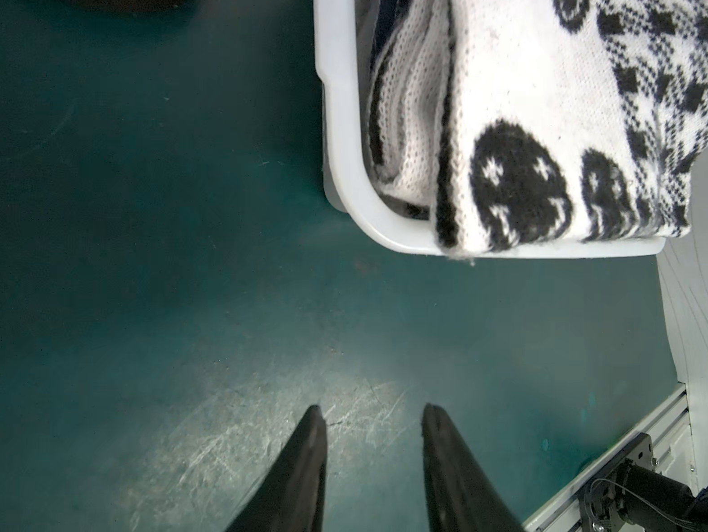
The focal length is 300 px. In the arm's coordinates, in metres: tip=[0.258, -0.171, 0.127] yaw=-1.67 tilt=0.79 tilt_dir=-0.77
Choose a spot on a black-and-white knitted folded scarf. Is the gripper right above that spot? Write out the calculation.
Black-and-white knitted folded scarf: pixel (525, 108)
Spot straight below the gripper: (281, 360)
Error right in the image: about 0.075 m
Error up in the image: about 0.119 m
Image right, in the arm's axes = (cos(yaw), sin(yaw)) = (cos(-1.67), sin(-1.67)) = (-0.099, -0.995)
Image up, in the arm's axes = (-sin(yaw), cos(yaw)) = (0.995, -0.099)
Move = error right * image right + error up * image up = 0.075 * (-0.099, -0.995) + 0.119 * (0.995, -0.099) = (0.111, -0.086) m
Goal = tip + move = (0.258, -0.171) + (0.111, -0.086) = (0.369, -0.257) m
Length of the move = sqrt(0.111^2 + (-0.086)^2) = 0.140 m
Lined up (within 0.02 m)? 0.140 >= 0.02, so no
